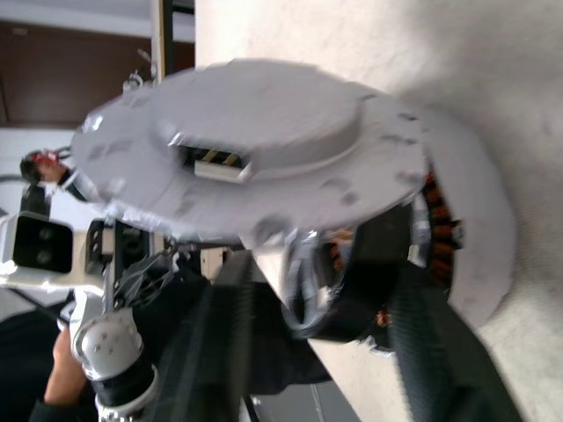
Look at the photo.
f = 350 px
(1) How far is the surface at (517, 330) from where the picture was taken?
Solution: 10.0 cm
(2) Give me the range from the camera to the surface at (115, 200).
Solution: 6.1 cm
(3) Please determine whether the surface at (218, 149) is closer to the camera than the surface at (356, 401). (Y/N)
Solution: Y
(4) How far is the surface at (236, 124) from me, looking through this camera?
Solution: 7.0 cm
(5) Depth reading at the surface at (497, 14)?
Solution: 9.8 cm
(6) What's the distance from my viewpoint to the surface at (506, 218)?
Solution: 9.9 cm
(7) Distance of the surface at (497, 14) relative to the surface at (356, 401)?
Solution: 18.3 cm
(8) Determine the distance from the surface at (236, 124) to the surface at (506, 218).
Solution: 8.2 cm
